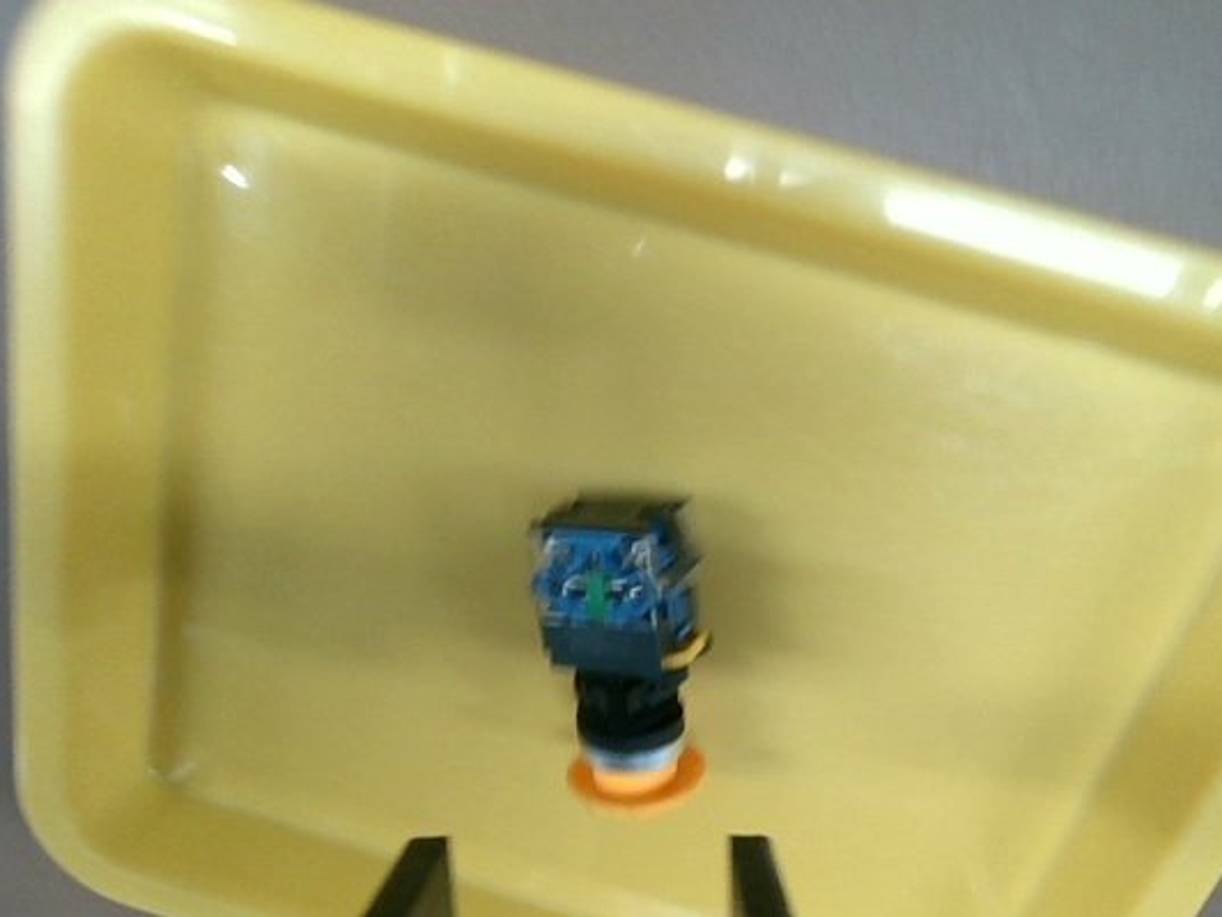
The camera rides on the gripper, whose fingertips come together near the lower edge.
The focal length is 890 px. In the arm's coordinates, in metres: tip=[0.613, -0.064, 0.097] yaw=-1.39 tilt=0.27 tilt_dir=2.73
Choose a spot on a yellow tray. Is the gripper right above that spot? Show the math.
Yellow tray: at (368, 288)
Where the gripper would land: (645, 689)
Gap right in the image ~ -0.074 m
Gap up in the image ~ 0.100 m
Image right, in the arm's axes = (cos(yaw), sin(yaw)) = (cos(-1.39), sin(-1.39)) = (0.180, -0.984)
Image up, in the arm's axes = (-sin(yaw), cos(yaw)) = (0.984, 0.180)
Move = gap right * image right + gap up * image up = -0.074 * (0.180, -0.984) + 0.100 * (0.984, 0.180) = (0.085, 0.091) m
Goal = tip + move = (0.613, -0.064) + (0.085, 0.091) = (0.698, 0.027) m
Distance to move = sqrt(0.085**2 + 0.091**2) = 0.125 m
Lined up (within 0.02 m)? 0.125 >= 0.02, so no
